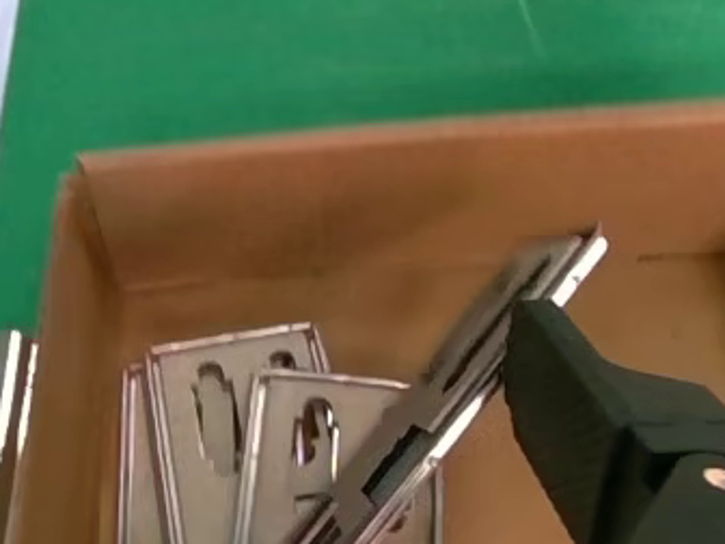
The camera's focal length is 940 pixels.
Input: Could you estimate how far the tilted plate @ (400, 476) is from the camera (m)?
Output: 0.228
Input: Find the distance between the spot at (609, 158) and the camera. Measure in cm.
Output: 23.8
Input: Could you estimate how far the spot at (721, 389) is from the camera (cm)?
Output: 25.4
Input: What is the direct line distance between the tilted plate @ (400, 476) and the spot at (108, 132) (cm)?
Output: 15.0
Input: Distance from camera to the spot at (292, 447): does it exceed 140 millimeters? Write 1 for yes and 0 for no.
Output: 1
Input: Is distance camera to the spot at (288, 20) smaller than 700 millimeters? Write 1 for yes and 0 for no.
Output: 1
